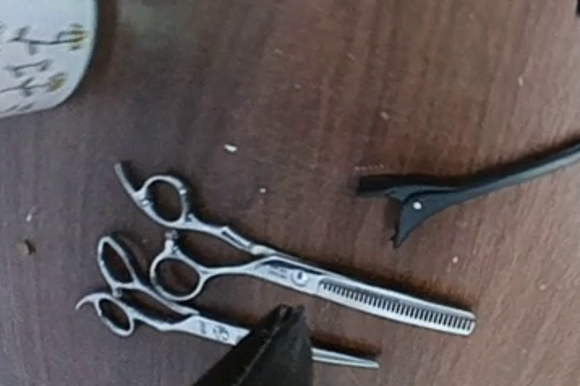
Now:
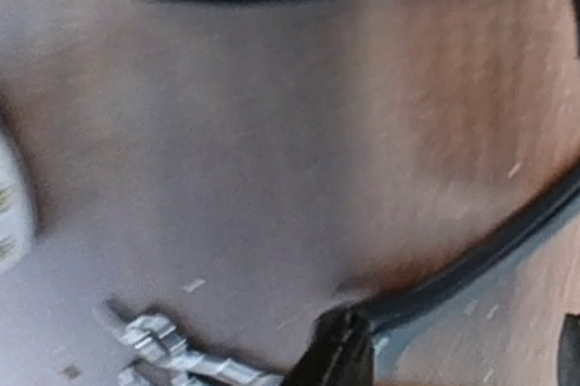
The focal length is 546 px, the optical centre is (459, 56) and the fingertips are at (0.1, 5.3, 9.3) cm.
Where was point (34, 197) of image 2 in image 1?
[92, 54]
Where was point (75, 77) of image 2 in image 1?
out of view
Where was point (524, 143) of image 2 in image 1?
[531, 62]
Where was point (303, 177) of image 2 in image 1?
[371, 64]
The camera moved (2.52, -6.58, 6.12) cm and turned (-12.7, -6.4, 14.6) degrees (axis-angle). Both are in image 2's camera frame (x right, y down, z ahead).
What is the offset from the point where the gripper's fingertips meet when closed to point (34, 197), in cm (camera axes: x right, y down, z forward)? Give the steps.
Same point in image 1: (92, 54)
Lens distortion: too large to triangulate
Estimated depth ~ 16.6 cm
Right of the camera ~ -16.8 cm
Down from the camera ~ 5.5 cm
Offset = (right, down, depth) - fingertips = (-16.8, 5.5, 16.6) - (0.1, 5.3, 9.3) = (-16.9, 0.2, 7.3) cm
Between the fingers? no
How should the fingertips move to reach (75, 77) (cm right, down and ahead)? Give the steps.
Same point in image 1: out of view, so can't triangulate
Estimated depth ~ 14.1 cm
Right of the camera ~ -11.9 cm
Down from the camera ~ 0.6 cm
Offset = (right, down, depth) - fingertips = (-11.9, 0.6, 14.1) - (0.1, 5.3, 9.3) = (-12.0, -4.7, 4.8) cm
Between the fingers? no
